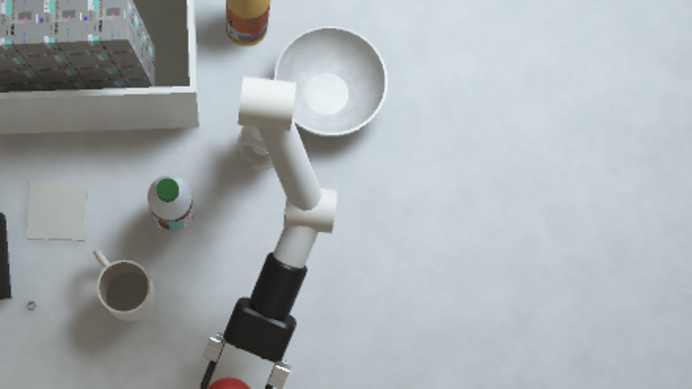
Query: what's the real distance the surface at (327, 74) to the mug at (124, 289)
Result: ~44 centimeters
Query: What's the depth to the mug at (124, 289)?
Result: ~155 centimeters
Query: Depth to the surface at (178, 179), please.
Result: ~148 centimeters
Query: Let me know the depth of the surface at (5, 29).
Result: ~133 centimeters
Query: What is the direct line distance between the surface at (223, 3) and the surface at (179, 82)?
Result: ~14 centimeters
